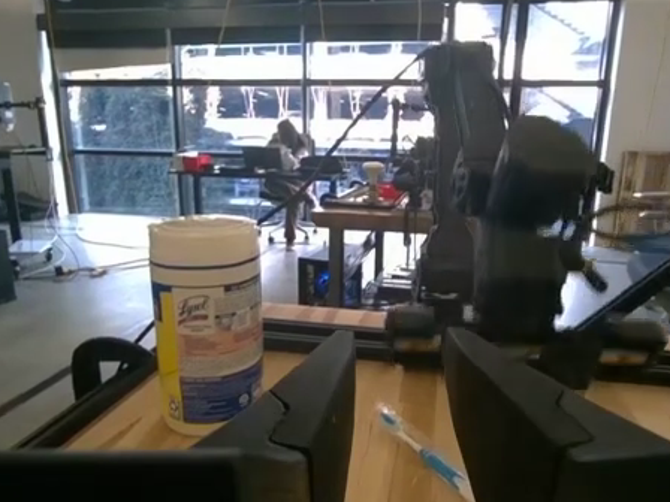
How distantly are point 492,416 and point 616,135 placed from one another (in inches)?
184.03

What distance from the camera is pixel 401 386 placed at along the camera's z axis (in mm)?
590

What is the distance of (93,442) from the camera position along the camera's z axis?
481 millimetres

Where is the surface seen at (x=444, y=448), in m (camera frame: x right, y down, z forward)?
(0.109, 0.196, 0.470)

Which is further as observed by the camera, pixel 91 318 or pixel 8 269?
pixel 8 269

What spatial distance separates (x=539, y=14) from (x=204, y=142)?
132.48 inches

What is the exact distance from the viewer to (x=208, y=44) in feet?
15.669

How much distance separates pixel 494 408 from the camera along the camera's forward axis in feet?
0.250

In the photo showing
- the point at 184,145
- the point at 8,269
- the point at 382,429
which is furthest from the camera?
the point at 184,145

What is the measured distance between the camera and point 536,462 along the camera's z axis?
6.3cm

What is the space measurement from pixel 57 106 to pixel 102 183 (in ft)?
2.916

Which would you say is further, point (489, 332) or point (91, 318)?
point (91, 318)

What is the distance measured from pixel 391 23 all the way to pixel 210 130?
2035mm

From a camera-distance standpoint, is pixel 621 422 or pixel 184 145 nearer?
pixel 621 422

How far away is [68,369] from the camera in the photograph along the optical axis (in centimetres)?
238.8

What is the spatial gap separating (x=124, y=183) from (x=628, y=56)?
15.995 feet

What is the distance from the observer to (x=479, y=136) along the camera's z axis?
0.456 meters

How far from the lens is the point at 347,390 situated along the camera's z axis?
0.084m

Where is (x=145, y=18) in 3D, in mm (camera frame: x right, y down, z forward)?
(-1842, -2274, 4836)

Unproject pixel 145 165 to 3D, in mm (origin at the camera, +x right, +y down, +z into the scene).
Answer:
(-1936, -883, 5089)

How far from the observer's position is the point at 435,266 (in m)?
0.590

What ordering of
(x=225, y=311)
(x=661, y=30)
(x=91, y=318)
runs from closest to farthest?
(x=225, y=311) < (x=91, y=318) < (x=661, y=30)

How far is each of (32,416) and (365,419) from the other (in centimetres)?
200.9
